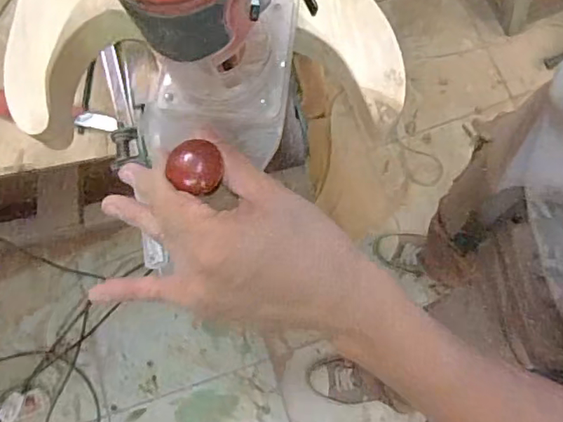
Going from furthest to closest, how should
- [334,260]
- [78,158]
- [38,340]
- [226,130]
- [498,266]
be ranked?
1. [38,340]
2. [78,158]
3. [498,266]
4. [226,130]
5. [334,260]

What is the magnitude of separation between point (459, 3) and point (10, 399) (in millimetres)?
1491

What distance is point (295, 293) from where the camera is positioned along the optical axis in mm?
284

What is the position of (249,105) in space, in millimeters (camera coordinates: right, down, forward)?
(-20, -67, 332)

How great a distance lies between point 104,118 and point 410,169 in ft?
2.804

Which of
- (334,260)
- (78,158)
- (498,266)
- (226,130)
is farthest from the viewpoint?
(78,158)

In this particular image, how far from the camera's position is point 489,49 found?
1396mm

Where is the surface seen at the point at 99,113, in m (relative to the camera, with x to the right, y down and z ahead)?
(-0.233, -0.127, 0.682)

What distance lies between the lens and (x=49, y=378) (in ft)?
4.217

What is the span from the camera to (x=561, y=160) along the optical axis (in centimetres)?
35.7

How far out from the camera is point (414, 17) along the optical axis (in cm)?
142.4

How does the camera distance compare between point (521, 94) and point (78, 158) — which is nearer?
point (78, 158)

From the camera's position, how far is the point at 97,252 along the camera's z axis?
4.363 ft

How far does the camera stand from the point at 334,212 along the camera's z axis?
1.353 m

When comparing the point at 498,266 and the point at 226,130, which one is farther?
the point at 498,266

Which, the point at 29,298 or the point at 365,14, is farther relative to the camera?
the point at 29,298

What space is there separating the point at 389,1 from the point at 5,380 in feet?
4.457

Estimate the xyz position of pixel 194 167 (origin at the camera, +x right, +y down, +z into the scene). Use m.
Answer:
(-0.050, -0.026, 0.309)

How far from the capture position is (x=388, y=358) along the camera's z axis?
295 millimetres

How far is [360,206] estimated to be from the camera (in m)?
1.346

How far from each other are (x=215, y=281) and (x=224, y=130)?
4.04 inches

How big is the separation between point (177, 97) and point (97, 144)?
38.3 centimetres

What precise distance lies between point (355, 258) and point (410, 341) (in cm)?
5.5
